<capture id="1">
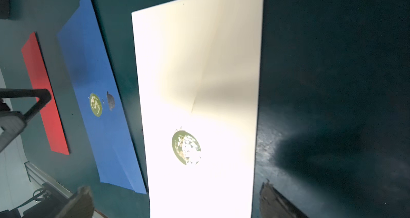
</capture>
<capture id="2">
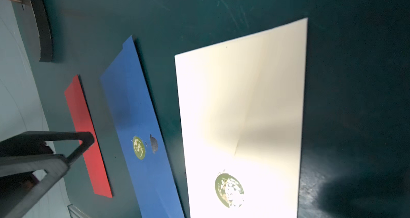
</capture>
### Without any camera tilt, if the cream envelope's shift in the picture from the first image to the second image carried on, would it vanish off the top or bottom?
bottom

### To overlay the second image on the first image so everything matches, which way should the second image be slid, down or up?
up

